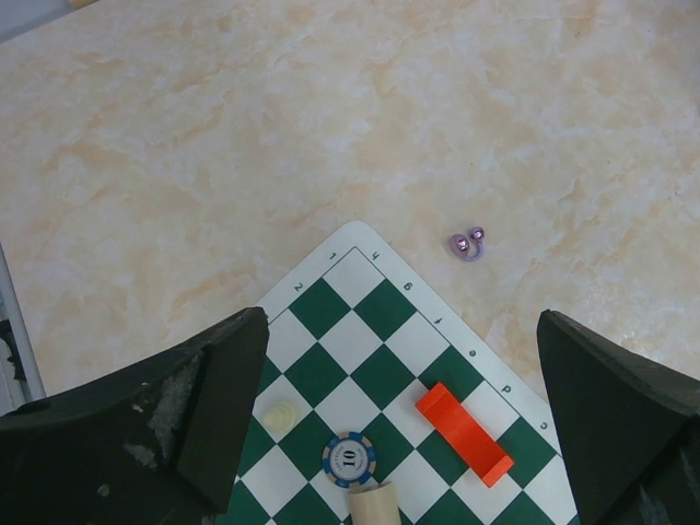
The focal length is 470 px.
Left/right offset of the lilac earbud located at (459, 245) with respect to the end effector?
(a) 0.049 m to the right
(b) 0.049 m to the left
(a) 0.049 m to the right
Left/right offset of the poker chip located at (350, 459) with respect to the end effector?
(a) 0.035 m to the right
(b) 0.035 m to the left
(b) 0.035 m to the left
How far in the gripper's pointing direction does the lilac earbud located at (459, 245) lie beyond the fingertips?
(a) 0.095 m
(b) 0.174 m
(b) 0.174 m
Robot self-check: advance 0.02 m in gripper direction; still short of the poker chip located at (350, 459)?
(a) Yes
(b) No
(a) Yes
